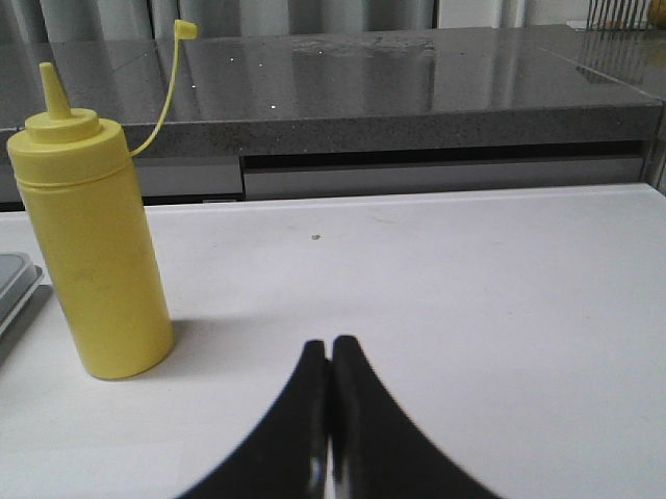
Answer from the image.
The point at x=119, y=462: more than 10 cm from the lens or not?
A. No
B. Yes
B.
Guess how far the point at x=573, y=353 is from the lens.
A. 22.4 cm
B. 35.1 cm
B.
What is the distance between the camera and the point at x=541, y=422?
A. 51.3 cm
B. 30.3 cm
B.
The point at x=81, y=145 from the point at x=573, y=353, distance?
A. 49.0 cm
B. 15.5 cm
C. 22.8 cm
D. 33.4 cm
D.
